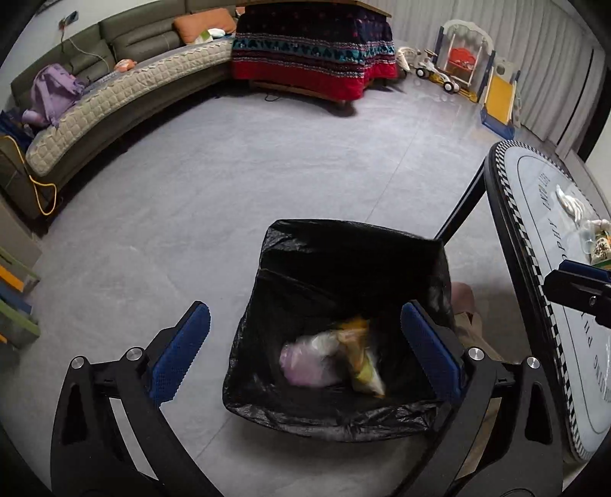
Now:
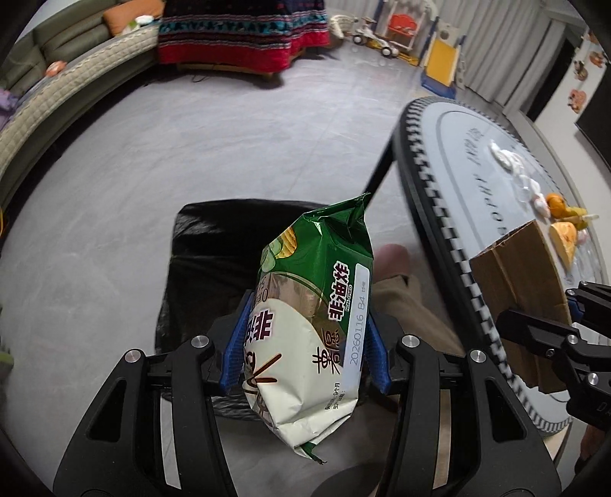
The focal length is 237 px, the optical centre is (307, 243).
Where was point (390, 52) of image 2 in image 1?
[451, 87]
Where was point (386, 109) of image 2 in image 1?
[452, 146]
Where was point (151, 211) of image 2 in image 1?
[225, 221]
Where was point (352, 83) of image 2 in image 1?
[420, 118]
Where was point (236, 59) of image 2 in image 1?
[311, 83]
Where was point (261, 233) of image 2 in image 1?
[352, 258]
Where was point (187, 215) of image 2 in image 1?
[278, 230]
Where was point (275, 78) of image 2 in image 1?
[348, 106]
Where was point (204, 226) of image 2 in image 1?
[295, 244]
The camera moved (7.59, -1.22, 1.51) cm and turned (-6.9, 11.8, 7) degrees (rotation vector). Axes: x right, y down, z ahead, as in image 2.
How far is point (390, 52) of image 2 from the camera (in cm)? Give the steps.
In image 1: (451, 87)
Lens distortion: too large to triangulate
Depth by eye ≈ 186.8 cm
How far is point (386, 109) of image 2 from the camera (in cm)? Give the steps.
In image 1: (452, 146)
Lens distortion: too large to triangulate
Depth by eye ≈ 116.3 cm
